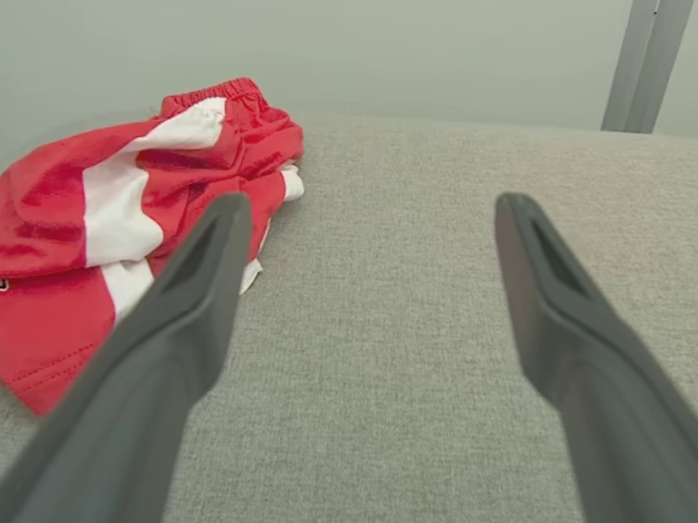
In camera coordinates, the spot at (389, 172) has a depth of 42.5 cm.
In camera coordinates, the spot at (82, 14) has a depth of 76.5 cm.
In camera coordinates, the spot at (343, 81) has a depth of 80.7 cm.
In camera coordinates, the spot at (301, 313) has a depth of 31.1 cm.
